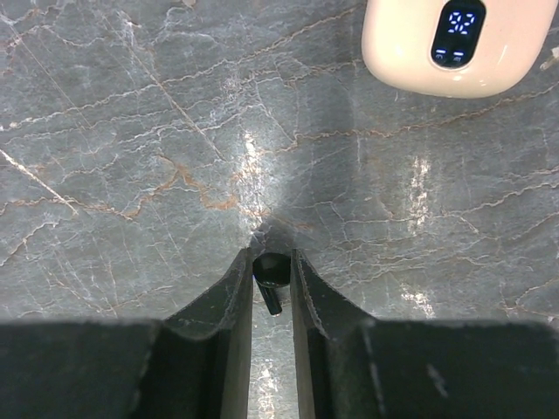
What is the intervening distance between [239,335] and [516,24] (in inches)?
4.40

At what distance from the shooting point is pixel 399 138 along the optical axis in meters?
0.131

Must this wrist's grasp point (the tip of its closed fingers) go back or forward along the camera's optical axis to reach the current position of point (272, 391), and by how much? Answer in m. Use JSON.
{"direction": "forward", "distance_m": 0.026}

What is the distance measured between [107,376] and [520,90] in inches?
5.76

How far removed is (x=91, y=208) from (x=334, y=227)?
4.61 inches

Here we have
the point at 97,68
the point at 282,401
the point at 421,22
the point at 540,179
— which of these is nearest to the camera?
the point at 421,22

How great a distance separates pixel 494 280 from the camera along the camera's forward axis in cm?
13.9

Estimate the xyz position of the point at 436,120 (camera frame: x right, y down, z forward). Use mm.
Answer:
(59, -33, 127)

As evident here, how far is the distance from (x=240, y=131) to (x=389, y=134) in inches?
2.35

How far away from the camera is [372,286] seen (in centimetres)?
15.0

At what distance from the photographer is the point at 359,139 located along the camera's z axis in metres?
0.134

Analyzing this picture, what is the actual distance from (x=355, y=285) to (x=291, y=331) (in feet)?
0.129

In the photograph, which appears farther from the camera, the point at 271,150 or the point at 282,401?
the point at 282,401

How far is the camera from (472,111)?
124 mm

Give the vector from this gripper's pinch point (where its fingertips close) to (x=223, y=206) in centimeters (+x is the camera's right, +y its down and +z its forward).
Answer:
(-2.2, -2.2, 0.3)

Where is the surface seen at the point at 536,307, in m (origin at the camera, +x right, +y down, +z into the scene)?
(0.106, 0.040, 0.139)

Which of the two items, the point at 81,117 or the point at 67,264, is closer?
the point at 81,117

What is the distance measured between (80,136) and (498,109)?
0.174 m

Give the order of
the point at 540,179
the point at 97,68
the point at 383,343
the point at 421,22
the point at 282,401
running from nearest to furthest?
the point at 383,343, the point at 421,22, the point at 540,179, the point at 97,68, the point at 282,401

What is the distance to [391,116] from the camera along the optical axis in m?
0.129

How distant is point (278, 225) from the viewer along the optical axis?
15.0 centimetres

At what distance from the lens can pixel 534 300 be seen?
138 millimetres

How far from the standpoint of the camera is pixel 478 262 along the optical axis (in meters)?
0.138

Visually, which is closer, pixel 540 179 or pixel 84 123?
pixel 540 179

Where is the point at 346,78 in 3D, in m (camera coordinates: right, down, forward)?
(0.026, -0.050, 0.129)

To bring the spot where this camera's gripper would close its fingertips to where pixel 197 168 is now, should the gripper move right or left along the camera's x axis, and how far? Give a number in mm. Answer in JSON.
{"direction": "left", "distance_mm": 33}

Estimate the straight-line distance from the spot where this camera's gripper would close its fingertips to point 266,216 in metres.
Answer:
0.018
